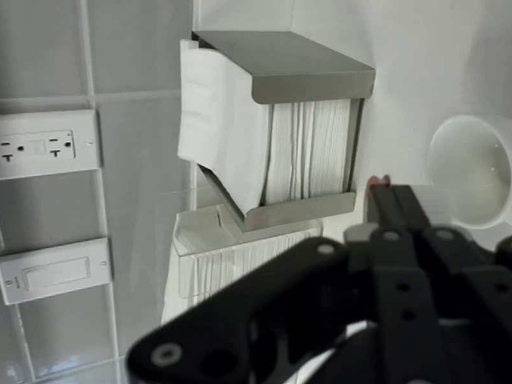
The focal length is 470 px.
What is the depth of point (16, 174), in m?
0.468
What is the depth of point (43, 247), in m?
0.523
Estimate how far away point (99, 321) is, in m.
0.607
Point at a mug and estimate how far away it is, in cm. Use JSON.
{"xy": [489, 160], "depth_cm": 25.4}
